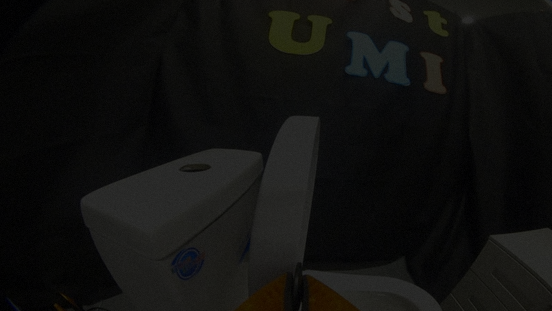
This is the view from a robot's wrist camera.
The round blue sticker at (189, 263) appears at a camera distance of 178 mm.
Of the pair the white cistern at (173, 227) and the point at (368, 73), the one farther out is the point at (368, 73).
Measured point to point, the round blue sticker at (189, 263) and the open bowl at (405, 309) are 482 mm apart.
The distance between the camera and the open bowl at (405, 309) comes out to 332 mm.
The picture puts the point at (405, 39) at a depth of 1068 mm.
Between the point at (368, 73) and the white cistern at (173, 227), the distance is 1201 mm.
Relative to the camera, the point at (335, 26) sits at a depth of 1064 mm.
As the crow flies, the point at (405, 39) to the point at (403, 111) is 573 mm.
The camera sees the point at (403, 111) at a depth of 1073 mm.
